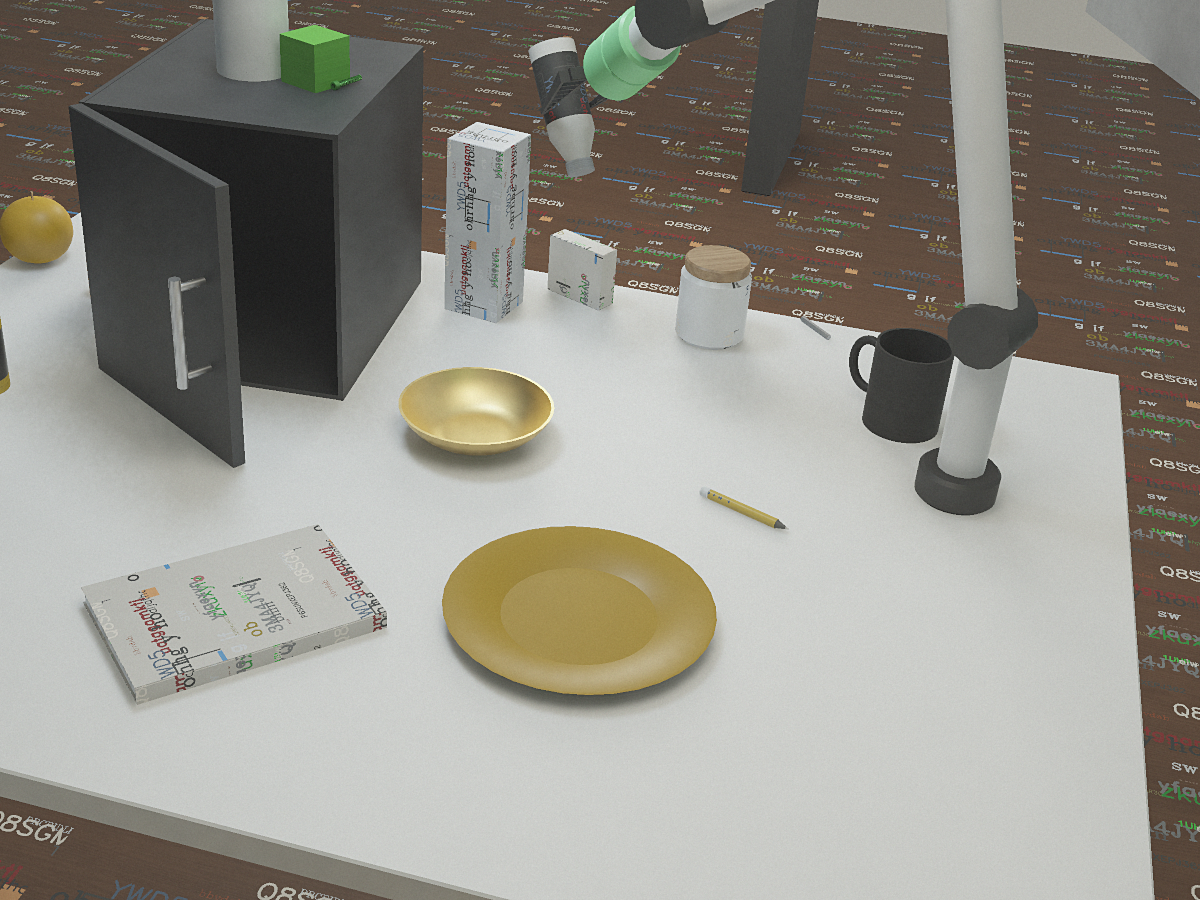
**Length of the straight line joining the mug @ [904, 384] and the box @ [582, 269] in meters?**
A straight line from the mug @ [904, 384] to the box @ [582, 269] would be 0.44 metres long.

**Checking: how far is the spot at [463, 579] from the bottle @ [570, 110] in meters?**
Straight-line distance, the spot at [463, 579] to the bottle @ [570, 110]: 0.57 metres.

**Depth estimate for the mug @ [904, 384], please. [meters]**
From the look of it, the mug @ [904, 384] is 1.57 metres from the camera.

